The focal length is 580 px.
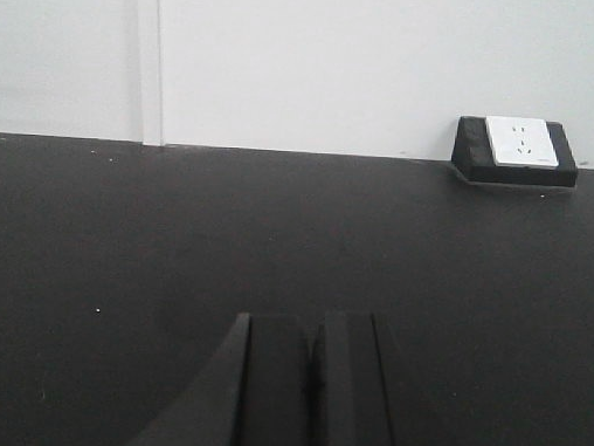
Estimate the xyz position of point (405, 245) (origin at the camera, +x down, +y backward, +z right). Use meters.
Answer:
(0.022, -0.568, 0.107)

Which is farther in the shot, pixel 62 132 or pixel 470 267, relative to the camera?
pixel 62 132

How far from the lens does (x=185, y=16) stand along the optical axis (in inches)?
28.67

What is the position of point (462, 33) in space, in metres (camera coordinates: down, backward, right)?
(-0.250, -0.752, 0.218)

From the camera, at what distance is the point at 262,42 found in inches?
29.40

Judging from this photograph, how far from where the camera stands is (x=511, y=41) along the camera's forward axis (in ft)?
2.49

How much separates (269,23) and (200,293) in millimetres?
417

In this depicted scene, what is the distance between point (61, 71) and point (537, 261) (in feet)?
2.01

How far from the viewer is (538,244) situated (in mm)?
595

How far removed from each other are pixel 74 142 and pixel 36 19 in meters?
0.16

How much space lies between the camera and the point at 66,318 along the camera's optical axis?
1.371 ft

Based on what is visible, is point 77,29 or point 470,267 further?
point 77,29

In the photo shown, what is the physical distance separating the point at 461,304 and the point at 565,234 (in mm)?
222

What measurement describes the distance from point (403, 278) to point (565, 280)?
0.15 meters

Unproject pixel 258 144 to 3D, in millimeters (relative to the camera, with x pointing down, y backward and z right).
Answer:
(-110, -807, -53)

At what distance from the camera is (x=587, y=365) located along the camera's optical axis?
411 mm

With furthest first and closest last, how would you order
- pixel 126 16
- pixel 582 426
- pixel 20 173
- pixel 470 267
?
pixel 126 16, pixel 20 173, pixel 470 267, pixel 582 426

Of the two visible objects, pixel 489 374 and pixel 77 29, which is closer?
pixel 489 374

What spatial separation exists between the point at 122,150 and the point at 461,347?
0.52 meters

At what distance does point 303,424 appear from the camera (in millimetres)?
87

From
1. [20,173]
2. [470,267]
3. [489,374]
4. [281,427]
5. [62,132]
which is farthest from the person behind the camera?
[62,132]

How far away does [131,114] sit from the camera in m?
0.78

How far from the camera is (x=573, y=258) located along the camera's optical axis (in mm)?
571
